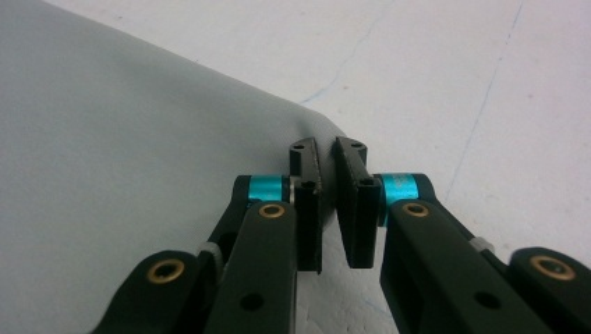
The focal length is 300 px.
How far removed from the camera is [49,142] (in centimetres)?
12.9

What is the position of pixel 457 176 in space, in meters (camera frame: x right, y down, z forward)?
(0.069, 0.004, 0.128)

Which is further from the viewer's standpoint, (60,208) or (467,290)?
(60,208)

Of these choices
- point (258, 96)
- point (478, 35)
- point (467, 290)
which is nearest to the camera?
point (467, 290)

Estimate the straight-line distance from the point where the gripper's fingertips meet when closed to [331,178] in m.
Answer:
0.009

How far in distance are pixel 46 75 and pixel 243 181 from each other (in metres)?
0.152

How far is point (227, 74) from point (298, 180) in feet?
0.335

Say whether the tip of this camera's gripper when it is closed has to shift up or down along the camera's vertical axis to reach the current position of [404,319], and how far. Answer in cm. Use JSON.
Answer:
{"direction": "down", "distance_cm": 2.7}

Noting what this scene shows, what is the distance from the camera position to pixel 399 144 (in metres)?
0.138

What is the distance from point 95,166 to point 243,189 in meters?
0.074

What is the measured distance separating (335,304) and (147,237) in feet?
0.221

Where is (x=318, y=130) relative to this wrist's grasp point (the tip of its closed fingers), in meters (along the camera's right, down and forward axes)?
(0.000, -0.021, 0.008)

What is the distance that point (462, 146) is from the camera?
13.6 centimetres

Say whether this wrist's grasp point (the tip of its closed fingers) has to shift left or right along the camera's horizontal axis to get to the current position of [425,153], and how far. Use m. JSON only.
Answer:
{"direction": "right", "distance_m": 0.049}

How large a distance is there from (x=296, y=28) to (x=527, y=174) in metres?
0.143

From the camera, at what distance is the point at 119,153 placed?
12.4 centimetres

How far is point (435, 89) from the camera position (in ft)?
0.505

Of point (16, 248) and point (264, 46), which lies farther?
point (264, 46)

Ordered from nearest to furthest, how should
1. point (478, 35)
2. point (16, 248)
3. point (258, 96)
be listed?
point (16, 248)
point (258, 96)
point (478, 35)

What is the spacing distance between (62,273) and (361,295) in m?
0.097

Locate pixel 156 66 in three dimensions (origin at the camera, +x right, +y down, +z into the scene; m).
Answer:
(-0.071, -0.052, 0.155)

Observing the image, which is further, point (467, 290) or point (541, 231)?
point (541, 231)

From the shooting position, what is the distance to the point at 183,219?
0.103 metres

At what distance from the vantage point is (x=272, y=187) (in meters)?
0.087

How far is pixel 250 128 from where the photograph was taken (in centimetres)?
12.5

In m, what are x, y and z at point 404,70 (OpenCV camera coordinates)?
(0.059, -0.052, 0.162)

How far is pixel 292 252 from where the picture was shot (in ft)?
0.197
